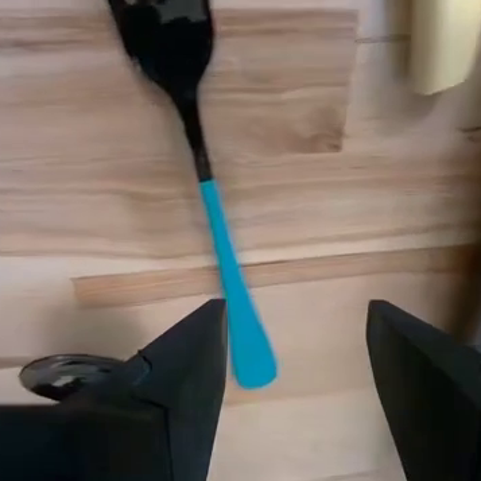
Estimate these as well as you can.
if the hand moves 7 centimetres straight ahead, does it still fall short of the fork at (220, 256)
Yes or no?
No.
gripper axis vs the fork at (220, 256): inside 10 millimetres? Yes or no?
No.
